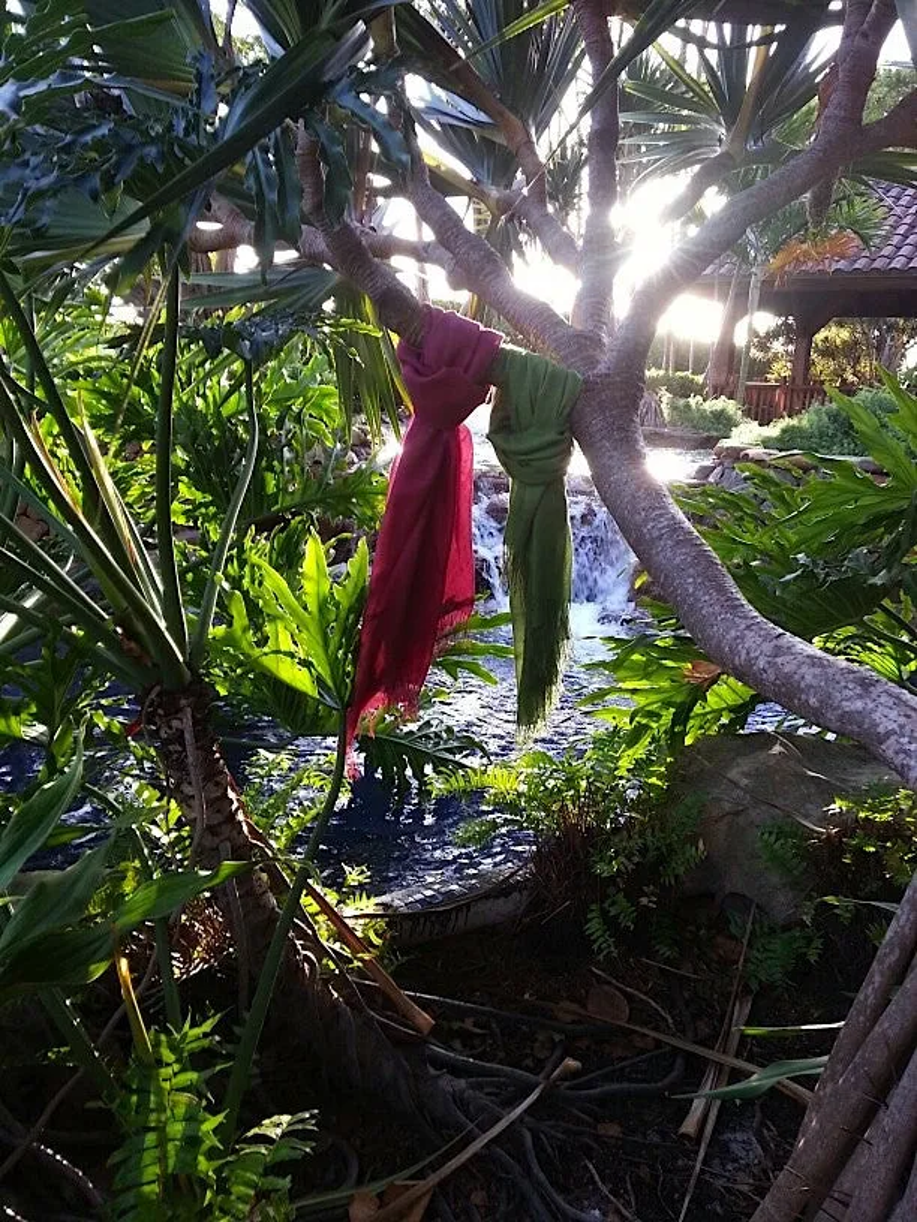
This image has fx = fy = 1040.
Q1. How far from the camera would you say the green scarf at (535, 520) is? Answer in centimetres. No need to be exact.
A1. 182 cm

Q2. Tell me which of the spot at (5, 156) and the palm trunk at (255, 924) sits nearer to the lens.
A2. The spot at (5, 156)

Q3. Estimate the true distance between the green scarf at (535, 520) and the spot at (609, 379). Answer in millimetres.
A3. 269 mm

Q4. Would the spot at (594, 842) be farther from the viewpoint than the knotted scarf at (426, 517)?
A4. Yep

